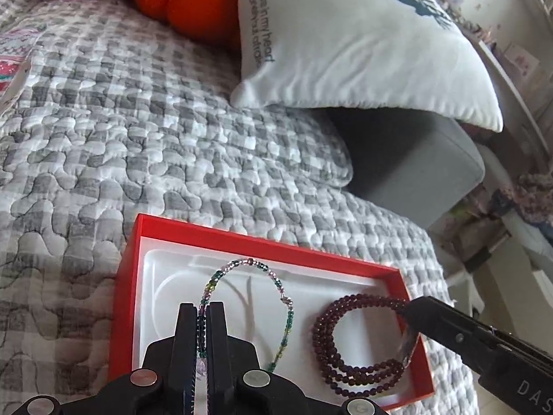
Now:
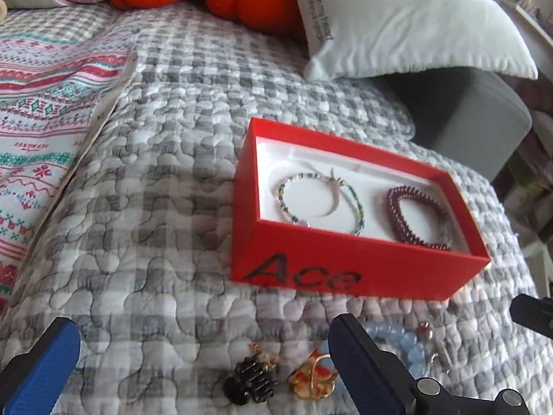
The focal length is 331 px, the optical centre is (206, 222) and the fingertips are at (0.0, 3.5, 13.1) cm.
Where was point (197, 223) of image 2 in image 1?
[62, 352]
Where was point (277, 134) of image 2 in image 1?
[175, 236]
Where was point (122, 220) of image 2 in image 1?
out of view
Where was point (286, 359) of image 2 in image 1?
out of view
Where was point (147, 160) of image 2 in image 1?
[6, 243]
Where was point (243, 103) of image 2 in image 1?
[146, 146]
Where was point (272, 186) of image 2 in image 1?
[161, 312]
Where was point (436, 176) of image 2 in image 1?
[382, 274]
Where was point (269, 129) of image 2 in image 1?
[163, 230]
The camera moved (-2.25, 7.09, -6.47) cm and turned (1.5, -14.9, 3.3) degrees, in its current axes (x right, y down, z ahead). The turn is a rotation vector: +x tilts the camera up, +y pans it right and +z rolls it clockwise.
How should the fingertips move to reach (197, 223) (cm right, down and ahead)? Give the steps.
Same point in image 1: (62, 352)
Lens distortion: too large to triangulate
Depth ≈ 22.1 cm
Right of the camera = (x - centre x) * depth / focal length = (197 - 206) * 22.1 / 331 = -0.6 cm
Down from the camera = (y - centre y) * depth / focal length = (223 - 222) * 22.1 / 331 = 0.1 cm
From the fingertips = (right, down, depth) - fingertips = (-0.6, 0.1, 22.1) - (0.0, 3.5, 13.1) = (-0.6, -3.4, 9.0) cm
If I closed now, would that point be between the fingertips? no
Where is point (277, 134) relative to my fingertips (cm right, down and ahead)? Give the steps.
Same point in image 1: (175, 236)
Lens distortion: small
Corrected for the turn = (175, 236) rotated by (-1.5, 14.9, -3.3) degrees = (263, 244)
Shift in y = 244 - 134 = 110 px
Pixels from centre = 244 - 222 = 22 px
Depth = (focal length * move down - pixels from centre * move ahead) / shift = (331 * 7.09 - 22 * (-6.47)) / 110 = (2346.79 - (-142.34)) / 110 = 2489.13 / 110 = 22.6 cm
Right of the camera ≈ 5.1 cm
Down from the camera ≈ -6.2 cm
From the fingertips = (right, down, depth) - fingertips = (5.1, -6.2, 22.6) - (0.0, 3.5, 13.1) = (5.1, -9.7, 9.5) cm
If I closed now, would that point be between the fingertips? no
